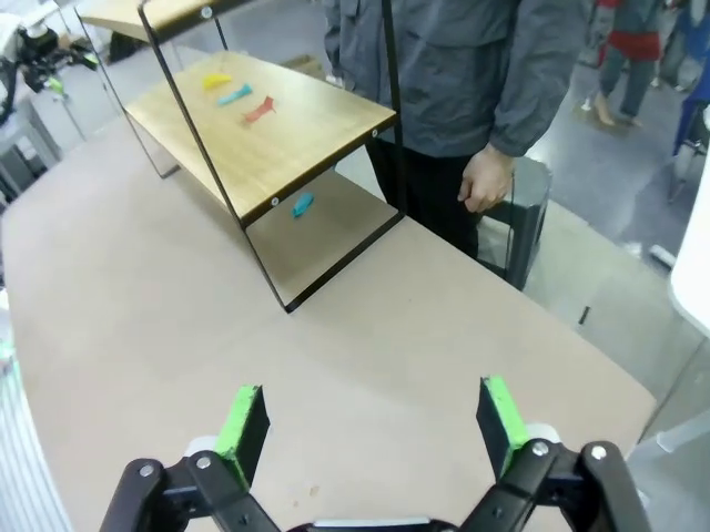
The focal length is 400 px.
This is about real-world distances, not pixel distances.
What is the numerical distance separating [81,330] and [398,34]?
0.65 meters

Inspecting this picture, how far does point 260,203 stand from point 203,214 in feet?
0.94

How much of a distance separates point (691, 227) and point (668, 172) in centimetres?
162.6

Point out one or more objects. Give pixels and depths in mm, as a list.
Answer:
- shelf (261, 129): 412 mm

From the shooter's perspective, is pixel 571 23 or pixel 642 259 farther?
pixel 642 259

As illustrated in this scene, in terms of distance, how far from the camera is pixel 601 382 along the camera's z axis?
367 mm

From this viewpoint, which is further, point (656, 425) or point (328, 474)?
point (656, 425)

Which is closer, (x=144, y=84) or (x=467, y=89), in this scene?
(x=467, y=89)

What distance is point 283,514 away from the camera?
1.110 feet

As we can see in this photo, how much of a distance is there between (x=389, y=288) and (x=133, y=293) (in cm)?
36.5

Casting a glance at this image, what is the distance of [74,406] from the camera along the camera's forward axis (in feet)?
1.39

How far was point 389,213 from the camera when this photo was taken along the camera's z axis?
1.762 ft

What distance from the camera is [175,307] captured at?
1.616ft

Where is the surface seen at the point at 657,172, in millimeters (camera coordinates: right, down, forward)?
(1531, -530, 1568)

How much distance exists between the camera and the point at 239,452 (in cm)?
10.9

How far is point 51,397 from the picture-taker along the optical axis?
43.2 cm

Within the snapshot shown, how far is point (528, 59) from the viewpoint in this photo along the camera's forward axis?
470 mm

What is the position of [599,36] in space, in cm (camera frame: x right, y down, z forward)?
(160.9, -159.0, 193.7)
